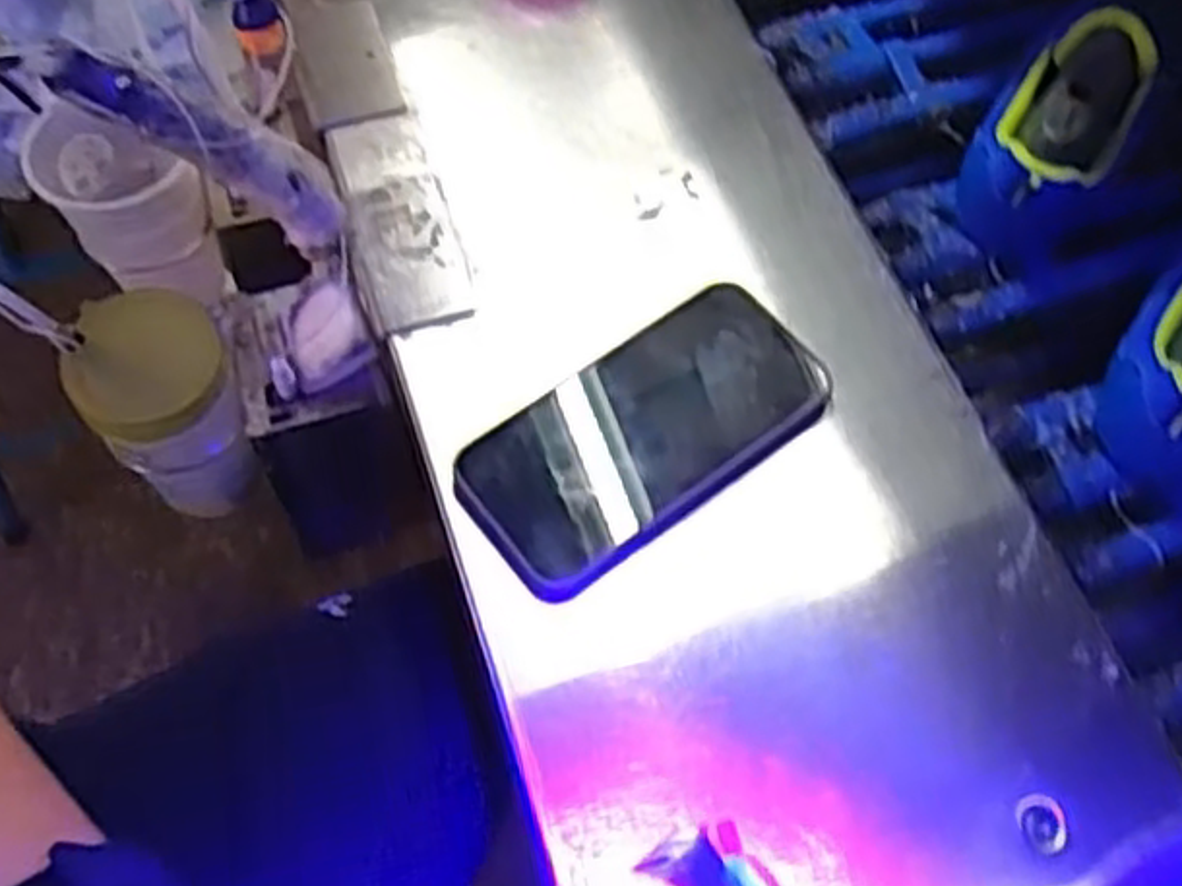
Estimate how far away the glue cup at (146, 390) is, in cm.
64.8
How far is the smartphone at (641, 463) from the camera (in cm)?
53.8
